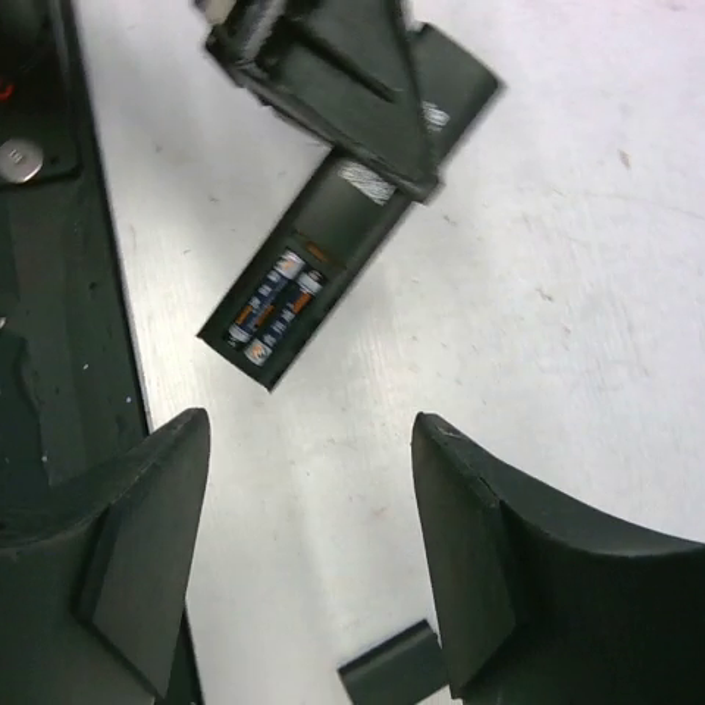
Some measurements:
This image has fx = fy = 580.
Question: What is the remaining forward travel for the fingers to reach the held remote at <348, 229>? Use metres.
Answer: 0.095 m.

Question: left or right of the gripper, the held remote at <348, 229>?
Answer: Right.

